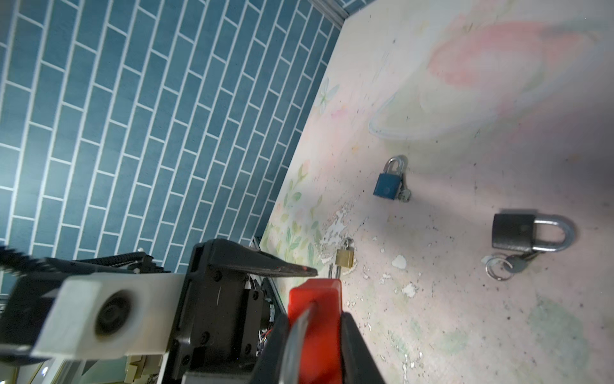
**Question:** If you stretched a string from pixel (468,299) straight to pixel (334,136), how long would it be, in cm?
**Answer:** Approximately 39.1 centimetres.

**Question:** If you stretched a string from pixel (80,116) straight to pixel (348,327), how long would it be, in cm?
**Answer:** Approximately 73.8 centimetres.

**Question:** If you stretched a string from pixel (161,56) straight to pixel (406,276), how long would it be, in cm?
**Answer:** Approximately 70.2 centimetres.

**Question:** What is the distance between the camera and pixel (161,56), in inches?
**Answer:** Roughly 21.0 inches from the viewpoint.

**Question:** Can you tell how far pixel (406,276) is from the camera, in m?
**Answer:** I'd say 0.282 metres.

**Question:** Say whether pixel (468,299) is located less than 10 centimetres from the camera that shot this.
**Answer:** nope

